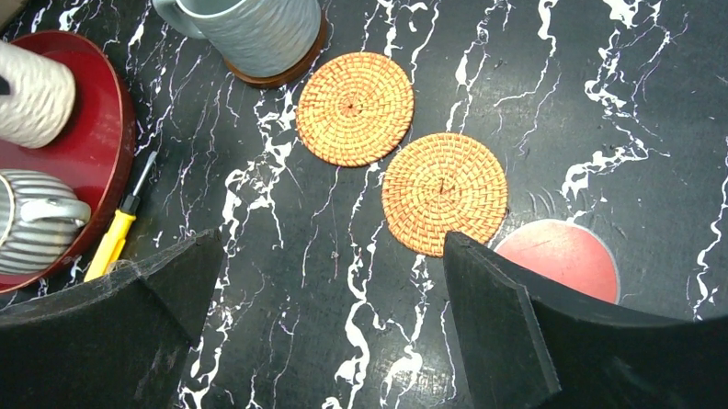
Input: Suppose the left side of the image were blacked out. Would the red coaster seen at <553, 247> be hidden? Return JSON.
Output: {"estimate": "no"}
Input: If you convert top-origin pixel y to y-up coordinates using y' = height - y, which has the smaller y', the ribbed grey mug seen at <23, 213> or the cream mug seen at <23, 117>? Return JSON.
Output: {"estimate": "the ribbed grey mug"}
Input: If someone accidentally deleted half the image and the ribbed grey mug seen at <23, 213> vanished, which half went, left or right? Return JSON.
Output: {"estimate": "left"}
